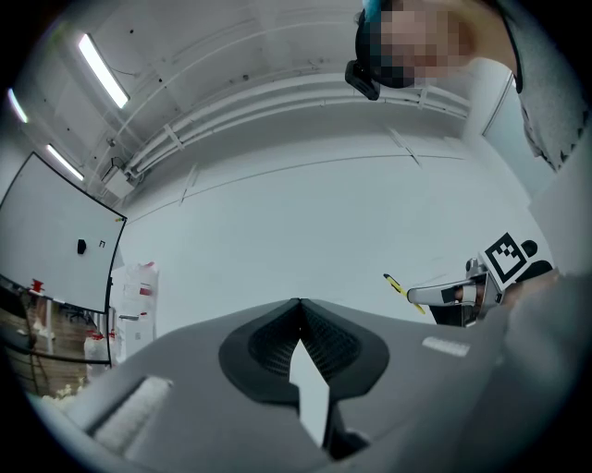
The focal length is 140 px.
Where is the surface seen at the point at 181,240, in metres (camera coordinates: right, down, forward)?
(-1.035, 0.061, 1.050)

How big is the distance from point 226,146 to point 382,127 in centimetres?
199.4

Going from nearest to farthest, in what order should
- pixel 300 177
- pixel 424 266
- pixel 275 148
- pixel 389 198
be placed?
pixel 424 266 → pixel 389 198 → pixel 300 177 → pixel 275 148

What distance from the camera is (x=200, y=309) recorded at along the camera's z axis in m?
0.771

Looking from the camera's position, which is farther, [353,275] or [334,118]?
[334,118]

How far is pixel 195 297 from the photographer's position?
81.0 cm

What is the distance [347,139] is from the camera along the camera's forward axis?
1242 millimetres

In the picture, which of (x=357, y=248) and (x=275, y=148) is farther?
(x=275, y=148)

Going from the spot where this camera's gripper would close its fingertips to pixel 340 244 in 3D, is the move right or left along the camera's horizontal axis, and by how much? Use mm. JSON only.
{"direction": "right", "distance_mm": 251}

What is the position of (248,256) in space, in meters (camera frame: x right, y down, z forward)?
(-0.313, 0.146, 0.870)

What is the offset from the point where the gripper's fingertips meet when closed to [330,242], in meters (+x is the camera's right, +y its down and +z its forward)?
(0.194, -0.003, 0.701)

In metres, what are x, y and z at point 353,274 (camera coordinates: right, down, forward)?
(0.311, 0.223, 0.711)

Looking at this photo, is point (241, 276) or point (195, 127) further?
point (195, 127)

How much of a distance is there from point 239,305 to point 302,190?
0.884 m

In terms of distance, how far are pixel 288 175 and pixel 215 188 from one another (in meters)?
0.744

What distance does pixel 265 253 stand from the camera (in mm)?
858

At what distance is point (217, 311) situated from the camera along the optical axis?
748 millimetres

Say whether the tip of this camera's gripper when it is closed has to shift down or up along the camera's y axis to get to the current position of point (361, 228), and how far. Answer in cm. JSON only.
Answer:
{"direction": "up", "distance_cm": 8.6}

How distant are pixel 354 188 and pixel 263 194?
69.2cm

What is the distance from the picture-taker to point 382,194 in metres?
0.871

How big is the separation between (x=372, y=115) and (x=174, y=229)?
106.27 inches

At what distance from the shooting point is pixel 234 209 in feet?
3.476

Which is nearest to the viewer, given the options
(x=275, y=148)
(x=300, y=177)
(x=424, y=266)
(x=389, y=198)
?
(x=424, y=266)

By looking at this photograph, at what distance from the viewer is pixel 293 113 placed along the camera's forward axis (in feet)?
5.274

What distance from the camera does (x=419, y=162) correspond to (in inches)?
36.21

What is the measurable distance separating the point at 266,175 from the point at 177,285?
46.63 inches

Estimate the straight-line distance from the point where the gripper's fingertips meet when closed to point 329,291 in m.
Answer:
0.663
